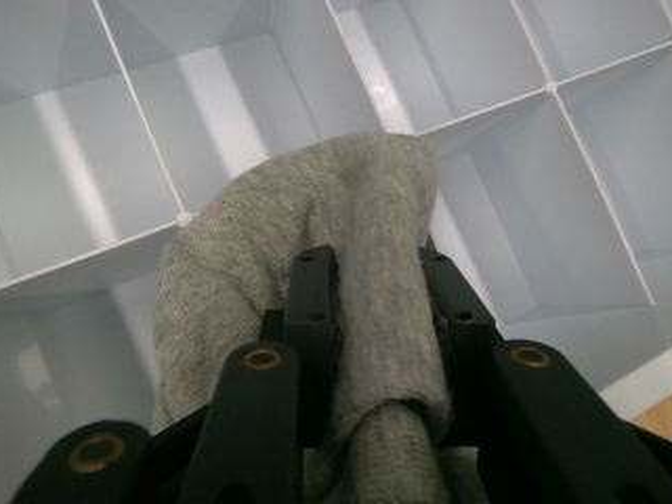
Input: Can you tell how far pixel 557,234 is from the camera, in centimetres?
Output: 16.4
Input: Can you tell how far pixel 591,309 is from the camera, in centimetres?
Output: 15.8
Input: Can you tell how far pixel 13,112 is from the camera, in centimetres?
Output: 15.4
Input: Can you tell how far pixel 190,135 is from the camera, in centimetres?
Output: 16.8
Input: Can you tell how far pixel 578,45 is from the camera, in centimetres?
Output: 19.0
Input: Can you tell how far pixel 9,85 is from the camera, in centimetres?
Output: 14.6
